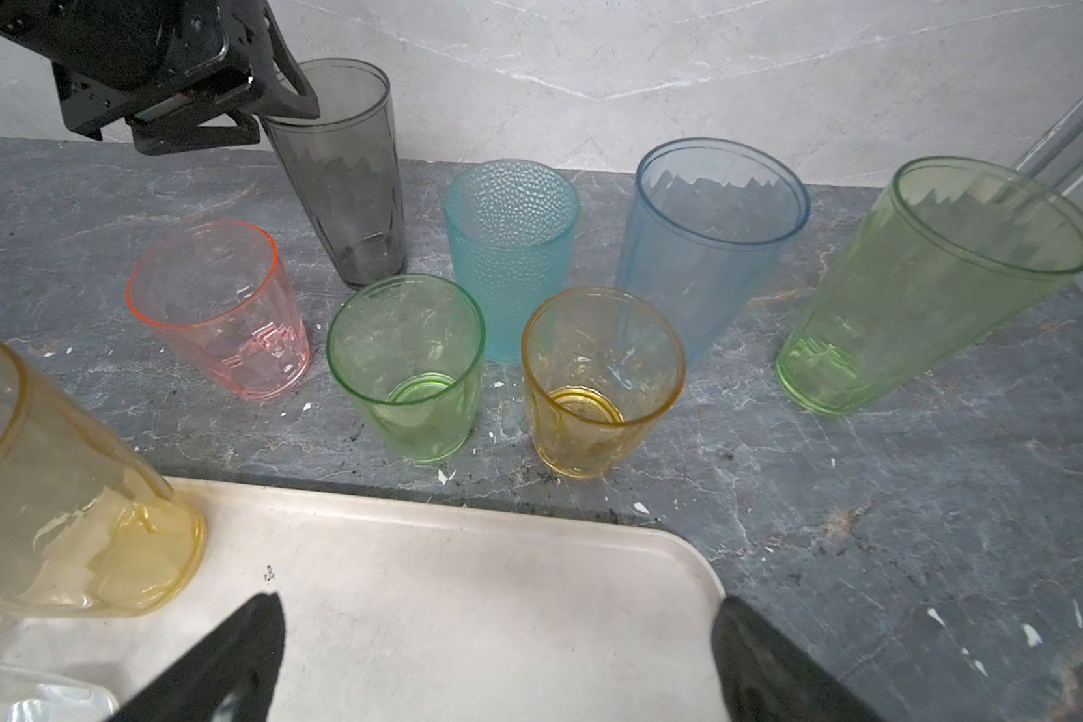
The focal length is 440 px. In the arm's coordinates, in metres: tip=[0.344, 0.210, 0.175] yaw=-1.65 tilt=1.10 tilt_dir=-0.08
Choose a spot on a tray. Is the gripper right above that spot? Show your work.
Tray: at (478, 631)
Where the gripper would land: (504, 673)
Error right in the image: about -0.013 m
Error up in the image: about 0.018 m
Image right, in the arm's axes = (cos(yaw), sin(yaw)) = (cos(-1.65), sin(-1.65)) = (-0.079, -0.997)
Image up, in the arm's axes = (-sin(yaw), cos(yaw)) = (0.997, -0.079)
Move = error right * image right + error up * image up = -0.013 * (-0.079, -0.997) + 0.018 * (0.997, -0.079) = (0.019, 0.012) m
Goal = tip + move = (0.344, 0.210) + (0.019, 0.012) = (0.363, 0.222) m
Distance to move = sqrt(0.019^2 + 0.012^2) = 0.022 m
Lined up (within 0.02 m)? 0.022 >= 0.02, so no
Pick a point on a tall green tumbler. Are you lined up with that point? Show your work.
Tall green tumbler: at (956, 256)
Where the gripper would land: (504, 673)
Error right in the image: about 0.203 m
Error up in the image: about 0.139 m
Image right, in the arm's axes = (cos(yaw), sin(yaw)) = (cos(-1.65), sin(-1.65)) = (-0.079, -0.997)
Image up, in the arm's axes = (-sin(yaw), cos(yaw)) = (0.997, -0.079)
Move = error right * image right + error up * image up = 0.203 * (-0.079, -0.997) + 0.139 * (0.997, -0.079) = (0.123, -0.213) m
Goal = tip + move = (0.344, 0.210) + (0.123, -0.213) = (0.467, -0.003) m
Distance to move = sqrt(0.123^2 + (-0.213)^2) = 0.246 m
Lined up (within 0.02 m)? 0.246 >= 0.02, so no
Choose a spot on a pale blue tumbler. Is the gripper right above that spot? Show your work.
Pale blue tumbler: at (513, 208)
Where the gripper would land: (504, 673)
Error right in the image: about 0.005 m
Error up in the image: about 0.229 m
Image right, in the arm's axes = (cos(yaw), sin(yaw)) = (cos(-1.65), sin(-1.65)) = (-0.079, -0.997)
Image up, in the arm's axes = (-sin(yaw), cos(yaw)) = (0.997, -0.079)
Move = error right * image right + error up * image up = 0.005 * (-0.079, -0.997) + 0.229 * (0.997, -0.079) = (0.228, -0.023) m
Goal = tip + move = (0.344, 0.210) + (0.228, -0.023) = (0.572, 0.187) m
Distance to move = sqrt(0.228^2 + (-0.023)^2) = 0.229 m
Lined up (within 0.02 m)? 0.229 >= 0.02, so no
